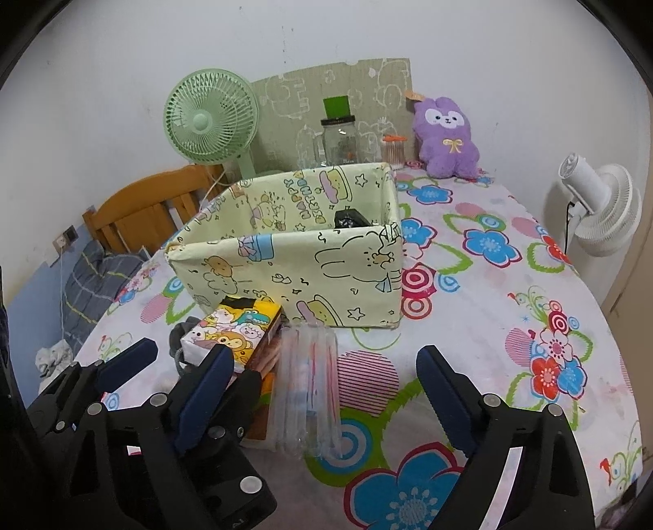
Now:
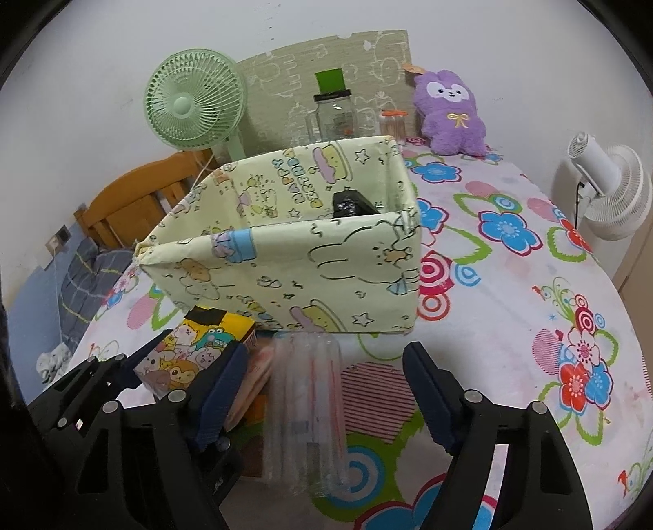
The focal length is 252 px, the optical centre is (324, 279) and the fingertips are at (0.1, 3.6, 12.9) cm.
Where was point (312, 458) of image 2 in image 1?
[310, 429]
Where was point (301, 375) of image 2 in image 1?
[304, 359]
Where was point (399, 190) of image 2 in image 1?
[387, 209]
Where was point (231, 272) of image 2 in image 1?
[250, 269]
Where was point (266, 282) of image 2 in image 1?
[279, 279]
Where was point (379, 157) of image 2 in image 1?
[376, 181]
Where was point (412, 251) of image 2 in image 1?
[394, 256]
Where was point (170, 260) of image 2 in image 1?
[200, 256]
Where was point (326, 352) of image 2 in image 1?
[325, 342]
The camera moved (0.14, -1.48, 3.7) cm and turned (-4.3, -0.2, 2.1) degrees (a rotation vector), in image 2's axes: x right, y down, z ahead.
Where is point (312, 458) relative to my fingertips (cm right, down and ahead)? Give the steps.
Same point in image 1: (310, 429)
Lens distortion: too large to triangulate
Estimated depth ≈ 11.2 cm
Right of the camera ≈ -0.7 cm
Down from the camera ≈ 9.7 cm
Offset = (right, down, depth) - fingertips = (-0.7, 9.7, 11.2) - (0.1, 3.6, 12.9) = (-0.8, 6.1, -1.7) cm
Between the fingers? no
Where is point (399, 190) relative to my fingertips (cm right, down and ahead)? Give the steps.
Same point in image 1: (387, 209)
Lens distortion: too large to triangulate
Estimated depth ≈ 13.1 cm
Right of the camera ≈ 4.2 cm
Down from the camera ≈ -5.0 cm
Offset = (right, down, depth) - fingertips = (4.2, -5.0, 13.1) - (0.1, 3.6, 12.9) = (4.1, -8.6, 0.2) cm
Between the fingers? no
